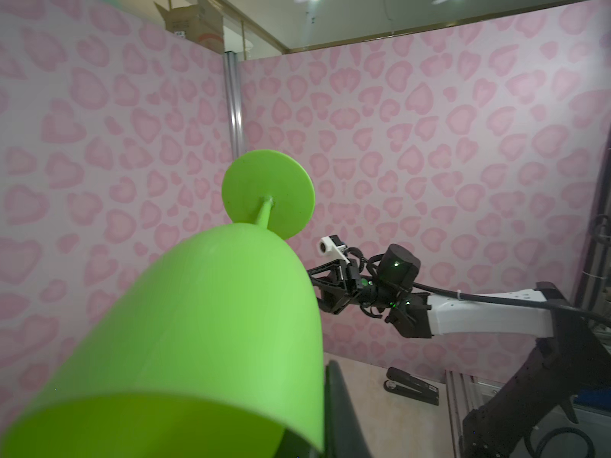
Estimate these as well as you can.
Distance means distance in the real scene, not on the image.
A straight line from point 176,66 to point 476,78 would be 77.2 cm long.
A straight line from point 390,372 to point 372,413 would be 11.5 cm long.
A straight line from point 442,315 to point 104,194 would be 71.3 cm long.
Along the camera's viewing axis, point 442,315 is 43.5 cm out.
